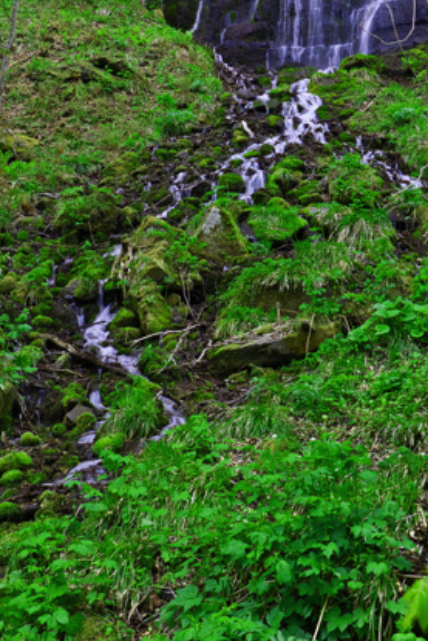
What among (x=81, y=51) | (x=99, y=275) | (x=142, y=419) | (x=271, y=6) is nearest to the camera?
(x=142, y=419)

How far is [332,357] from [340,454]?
1.70 metres

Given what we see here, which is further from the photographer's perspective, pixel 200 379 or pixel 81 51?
pixel 81 51

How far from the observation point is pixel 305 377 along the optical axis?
229 inches

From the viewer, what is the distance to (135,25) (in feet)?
46.1

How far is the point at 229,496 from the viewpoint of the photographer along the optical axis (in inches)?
180

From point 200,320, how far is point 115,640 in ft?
11.4

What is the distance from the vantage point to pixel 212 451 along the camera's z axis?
514 centimetres

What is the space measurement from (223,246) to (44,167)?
3115 mm

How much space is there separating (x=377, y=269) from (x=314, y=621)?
3.57 meters

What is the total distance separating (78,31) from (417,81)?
5.78m

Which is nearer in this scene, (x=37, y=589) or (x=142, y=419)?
(x=37, y=589)

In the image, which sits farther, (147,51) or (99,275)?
(147,51)

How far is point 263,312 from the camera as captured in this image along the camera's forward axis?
6791 mm

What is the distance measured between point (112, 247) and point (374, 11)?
9.17m

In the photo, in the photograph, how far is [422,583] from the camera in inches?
78.0

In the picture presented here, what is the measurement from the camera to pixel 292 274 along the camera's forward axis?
693 cm

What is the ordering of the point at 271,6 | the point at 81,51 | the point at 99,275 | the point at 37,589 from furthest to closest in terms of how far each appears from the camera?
1. the point at 271,6
2. the point at 81,51
3. the point at 99,275
4. the point at 37,589

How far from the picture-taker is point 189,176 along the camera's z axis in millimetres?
9738

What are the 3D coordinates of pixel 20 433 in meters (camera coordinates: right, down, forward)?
(-1.36, 0.78, 6.03)

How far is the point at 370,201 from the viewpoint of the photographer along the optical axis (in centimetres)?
824

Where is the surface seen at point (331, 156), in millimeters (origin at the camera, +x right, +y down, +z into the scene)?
(1492, -2086, 9996)

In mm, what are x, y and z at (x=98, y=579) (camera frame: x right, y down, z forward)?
(-578, 1307, 4362)
